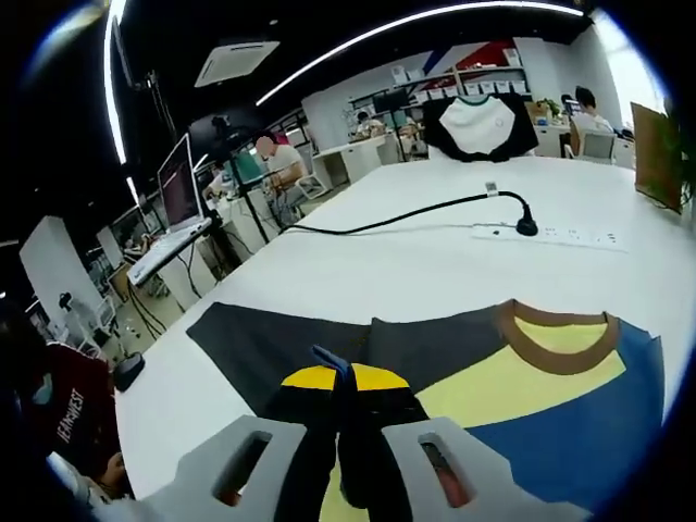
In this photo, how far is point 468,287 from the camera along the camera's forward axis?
22.3 centimetres

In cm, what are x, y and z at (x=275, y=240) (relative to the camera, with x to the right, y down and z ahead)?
(-17.0, -4.8, 54.6)

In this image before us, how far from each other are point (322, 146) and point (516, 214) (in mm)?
6532

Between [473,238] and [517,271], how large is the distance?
9.4cm

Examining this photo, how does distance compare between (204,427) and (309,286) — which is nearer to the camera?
(204,427)

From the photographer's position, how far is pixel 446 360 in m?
0.162

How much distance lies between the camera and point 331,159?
3.868m

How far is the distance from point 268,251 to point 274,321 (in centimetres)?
25.4

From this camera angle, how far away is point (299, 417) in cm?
6.1

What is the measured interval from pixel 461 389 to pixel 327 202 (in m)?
0.625

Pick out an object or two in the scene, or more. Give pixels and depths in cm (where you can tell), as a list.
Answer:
- black-and-white shirt (479, 125): 66.2 cm
- laptop (179, 196): 52.7 cm
- black cable (402, 218)
- power strip (555, 232)
- flat dark grey panel (283, 337): 25.2 cm

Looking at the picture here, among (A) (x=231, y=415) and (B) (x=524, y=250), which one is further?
(B) (x=524, y=250)

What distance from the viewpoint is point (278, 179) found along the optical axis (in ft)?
6.358

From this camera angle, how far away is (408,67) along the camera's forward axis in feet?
11.404

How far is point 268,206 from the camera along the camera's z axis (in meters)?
2.037

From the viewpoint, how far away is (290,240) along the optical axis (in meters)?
0.510

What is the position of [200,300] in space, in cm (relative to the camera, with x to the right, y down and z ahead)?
(-30.3, 8.4, 40.9)

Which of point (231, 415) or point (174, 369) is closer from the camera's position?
point (231, 415)
